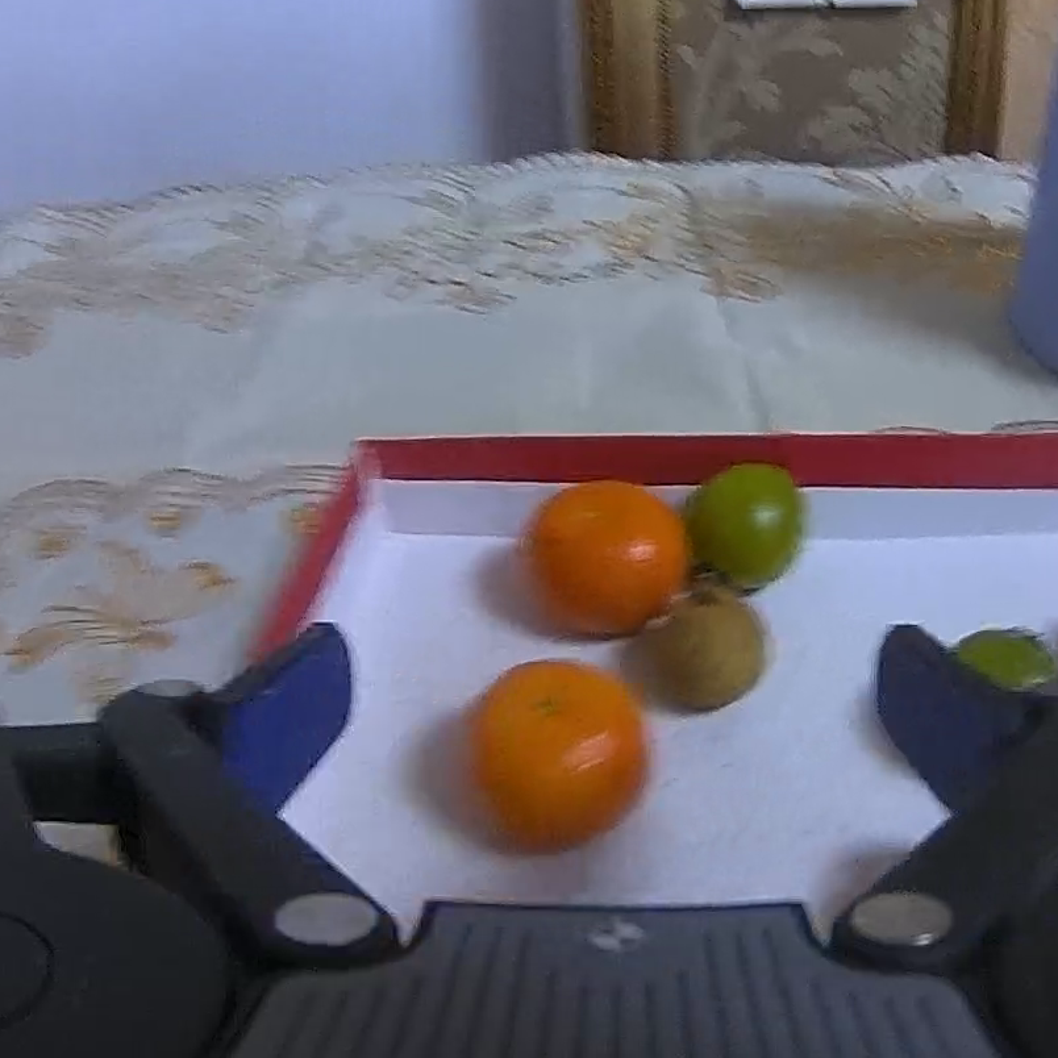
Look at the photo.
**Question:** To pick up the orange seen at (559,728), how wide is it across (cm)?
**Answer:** 3.7 cm.

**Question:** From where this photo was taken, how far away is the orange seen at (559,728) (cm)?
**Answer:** 20.0 cm.

